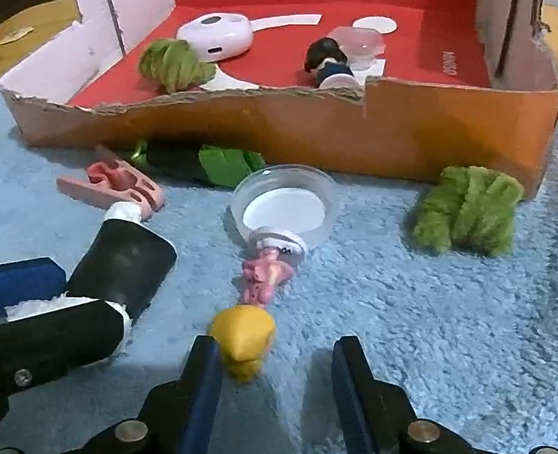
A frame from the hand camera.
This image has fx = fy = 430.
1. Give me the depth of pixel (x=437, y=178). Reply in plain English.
The camera is 16.8 centimeters from pixel (x=437, y=178).
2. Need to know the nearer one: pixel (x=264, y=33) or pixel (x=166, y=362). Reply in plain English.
That would be pixel (x=166, y=362).
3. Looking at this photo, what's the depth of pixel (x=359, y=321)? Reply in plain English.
The camera is 13.6 centimeters from pixel (x=359, y=321).
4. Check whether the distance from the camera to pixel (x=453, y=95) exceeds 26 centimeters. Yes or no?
no
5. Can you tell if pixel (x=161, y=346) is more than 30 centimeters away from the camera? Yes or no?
no
